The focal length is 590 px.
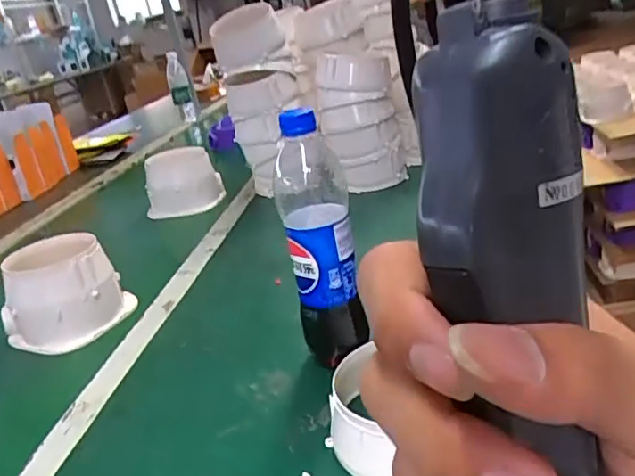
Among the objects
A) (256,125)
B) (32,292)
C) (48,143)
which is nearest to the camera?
(32,292)

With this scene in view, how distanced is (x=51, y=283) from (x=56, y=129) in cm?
86.8

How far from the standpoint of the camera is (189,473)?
447 millimetres

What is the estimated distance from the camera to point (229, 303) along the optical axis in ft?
2.462

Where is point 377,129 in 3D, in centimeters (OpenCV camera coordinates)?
(9.8, -17.7, 96.9)

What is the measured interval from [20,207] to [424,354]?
1358 millimetres

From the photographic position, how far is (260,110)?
1.013 m

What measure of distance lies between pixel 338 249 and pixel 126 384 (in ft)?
0.814

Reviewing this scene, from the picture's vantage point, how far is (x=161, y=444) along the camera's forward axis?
0.486m

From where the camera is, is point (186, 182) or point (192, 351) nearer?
point (192, 351)

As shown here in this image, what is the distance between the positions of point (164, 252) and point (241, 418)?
86.3 cm

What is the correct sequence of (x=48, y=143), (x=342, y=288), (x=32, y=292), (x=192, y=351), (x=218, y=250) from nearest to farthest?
(x=342, y=288)
(x=192, y=351)
(x=32, y=292)
(x=218, y=250)
(x=48, y=143)

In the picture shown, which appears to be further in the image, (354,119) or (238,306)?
(354,119)

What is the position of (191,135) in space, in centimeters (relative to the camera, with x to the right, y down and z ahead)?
(-43.4, -35.1, 204.3)

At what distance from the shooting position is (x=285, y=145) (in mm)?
493

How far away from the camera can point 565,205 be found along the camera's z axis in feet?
0.428

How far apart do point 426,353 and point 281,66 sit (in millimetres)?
942

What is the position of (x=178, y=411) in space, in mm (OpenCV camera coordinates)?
(-122, 153, 522)

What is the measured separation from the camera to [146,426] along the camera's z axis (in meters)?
0.510

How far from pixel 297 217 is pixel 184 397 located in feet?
0.632

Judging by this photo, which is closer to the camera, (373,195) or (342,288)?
(342,288)

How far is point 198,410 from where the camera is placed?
0.520 m

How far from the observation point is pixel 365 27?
3.385ft
